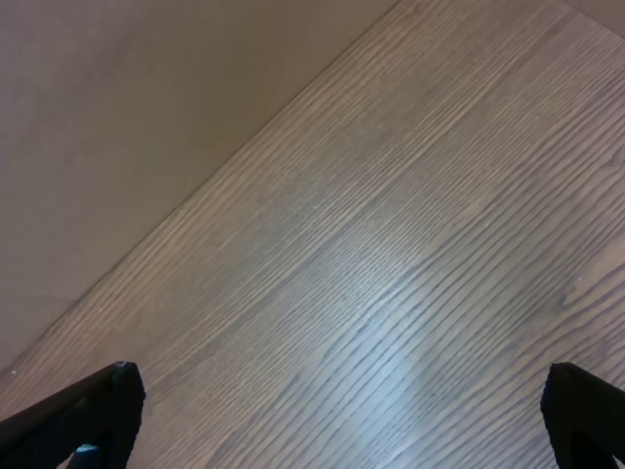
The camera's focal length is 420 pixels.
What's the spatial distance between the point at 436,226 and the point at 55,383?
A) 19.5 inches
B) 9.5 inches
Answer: A)
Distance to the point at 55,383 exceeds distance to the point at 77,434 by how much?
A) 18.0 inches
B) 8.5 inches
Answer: A)
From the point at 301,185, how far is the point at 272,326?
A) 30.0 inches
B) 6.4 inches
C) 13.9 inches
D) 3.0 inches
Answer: B)
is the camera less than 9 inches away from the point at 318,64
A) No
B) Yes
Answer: A)
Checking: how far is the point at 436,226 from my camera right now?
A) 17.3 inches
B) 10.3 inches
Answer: A)
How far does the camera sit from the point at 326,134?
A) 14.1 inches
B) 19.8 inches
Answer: B)
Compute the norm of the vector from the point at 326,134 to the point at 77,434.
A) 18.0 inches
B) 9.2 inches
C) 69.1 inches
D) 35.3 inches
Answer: A)
